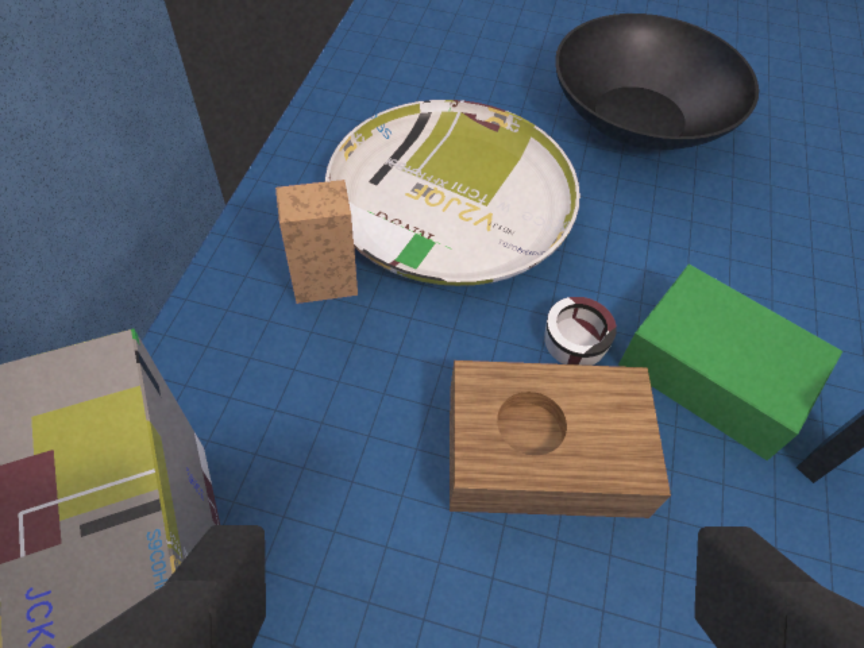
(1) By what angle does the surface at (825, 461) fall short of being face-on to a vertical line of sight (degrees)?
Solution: 90°
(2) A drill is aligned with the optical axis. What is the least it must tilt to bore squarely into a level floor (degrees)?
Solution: 34°
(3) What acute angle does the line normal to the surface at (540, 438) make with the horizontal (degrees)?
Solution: 90°
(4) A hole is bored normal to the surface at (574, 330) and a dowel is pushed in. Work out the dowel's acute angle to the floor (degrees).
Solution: 90°
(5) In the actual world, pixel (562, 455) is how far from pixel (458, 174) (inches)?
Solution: 8 in
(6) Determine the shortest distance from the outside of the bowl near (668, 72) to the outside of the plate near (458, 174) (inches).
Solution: 1 in
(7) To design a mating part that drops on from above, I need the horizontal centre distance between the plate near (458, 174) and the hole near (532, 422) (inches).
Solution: 6 in
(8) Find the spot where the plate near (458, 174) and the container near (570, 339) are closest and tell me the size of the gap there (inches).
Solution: 1 in
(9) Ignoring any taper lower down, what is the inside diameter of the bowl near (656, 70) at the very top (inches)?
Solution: 5 in
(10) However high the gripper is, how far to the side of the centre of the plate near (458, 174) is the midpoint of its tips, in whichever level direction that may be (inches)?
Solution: 10 in
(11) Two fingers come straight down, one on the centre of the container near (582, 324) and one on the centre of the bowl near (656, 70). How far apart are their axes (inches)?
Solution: 7 in
